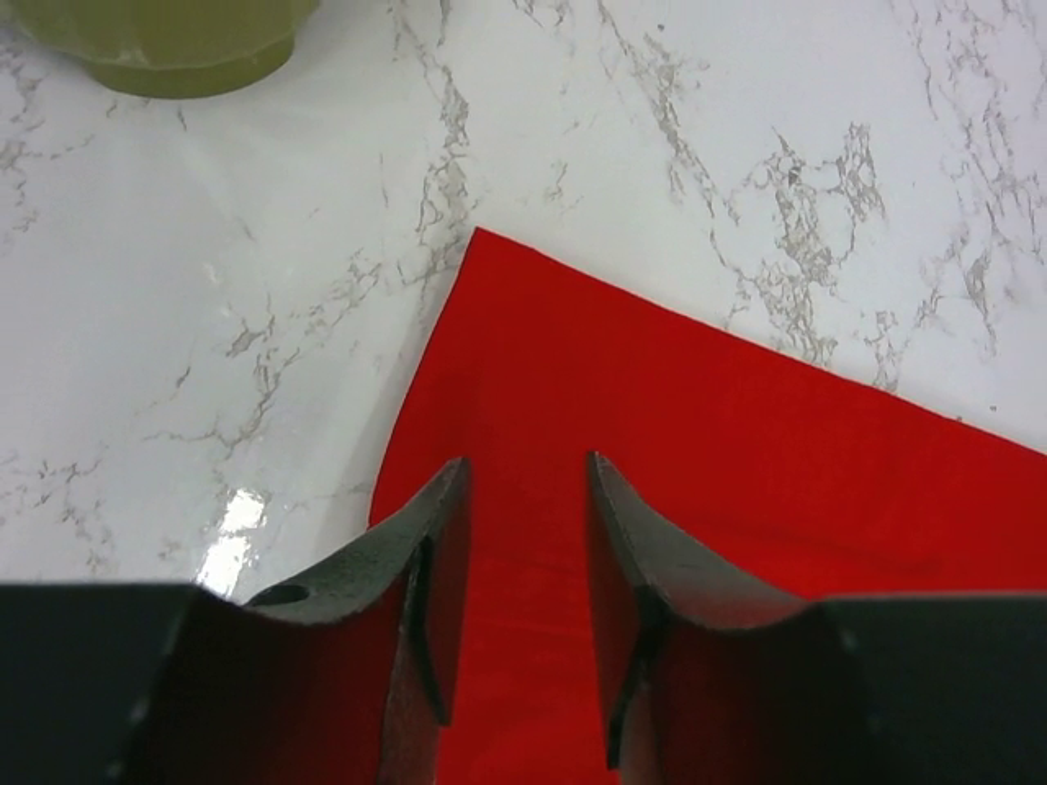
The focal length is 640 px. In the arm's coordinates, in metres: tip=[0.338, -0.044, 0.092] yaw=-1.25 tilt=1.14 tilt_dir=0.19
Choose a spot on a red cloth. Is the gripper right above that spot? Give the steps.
Red cloth: pixel (835, 489)
Going straight down, the gripper lands at: (464, 501)
Error right in the image ≈ 0.154 m
Error up in the image ≈ 0.007 m
Image right, in the arm's axes = (cos(yaw), sin(yaw)) = (cos(-1.25), sin(-1.25)) = (0.315, -0.949)
Image up, in the arm's axes = (-sin(yaw), cos(yaw)) = (0.949, 0.315)
Move = error right × image right + error up × image up = 0.154 × (0.315, -0.949) + 0.007 × (0.949, 0.315) = (0.055, -0.144) m
New position = tip + move = (0.338, -0.044) + (0.055, -0.144) = (0.393, -0.188) m
Length of the move = √(0.055² + (-0.144)²) = 0.154 m
Lined up (within 0.02 m)? 0.154 ≥ 0.02, so no
